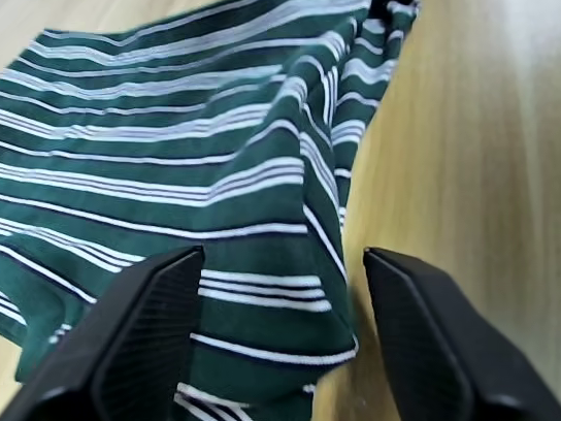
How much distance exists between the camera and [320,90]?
0.131 m

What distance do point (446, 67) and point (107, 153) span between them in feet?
0.578

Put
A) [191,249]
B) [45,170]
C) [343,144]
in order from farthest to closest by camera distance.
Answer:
[45,170] → [343,144] → [191,249]

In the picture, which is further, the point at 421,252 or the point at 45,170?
the point at 45,170

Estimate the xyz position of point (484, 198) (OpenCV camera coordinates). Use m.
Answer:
(0.074, -0.004, 0.115)

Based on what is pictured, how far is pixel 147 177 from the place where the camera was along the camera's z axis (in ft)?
0.495

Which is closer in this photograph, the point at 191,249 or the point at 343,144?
the point at 191,249

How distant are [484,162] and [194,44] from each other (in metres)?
0.182

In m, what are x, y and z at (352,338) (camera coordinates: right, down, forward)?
(0.021, 0.038, 0.092)

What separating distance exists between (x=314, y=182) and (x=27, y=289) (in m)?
0.136

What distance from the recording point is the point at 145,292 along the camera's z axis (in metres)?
0.066

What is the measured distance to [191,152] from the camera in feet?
0.487

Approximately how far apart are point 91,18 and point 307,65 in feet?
0.944

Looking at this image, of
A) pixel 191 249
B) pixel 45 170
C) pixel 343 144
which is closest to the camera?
pixel 191 249

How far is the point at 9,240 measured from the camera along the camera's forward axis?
15.1 centimetres

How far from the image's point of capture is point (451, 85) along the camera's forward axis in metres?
0.144

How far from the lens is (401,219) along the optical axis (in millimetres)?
121

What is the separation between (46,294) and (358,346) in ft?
0.435

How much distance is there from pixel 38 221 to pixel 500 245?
0.207 meters

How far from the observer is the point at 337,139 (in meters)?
0.133

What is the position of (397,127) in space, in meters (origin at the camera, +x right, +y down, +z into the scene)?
(0.052, -0.037, 0.142)

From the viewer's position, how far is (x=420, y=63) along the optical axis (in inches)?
6.09

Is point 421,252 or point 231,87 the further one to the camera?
point 231,87
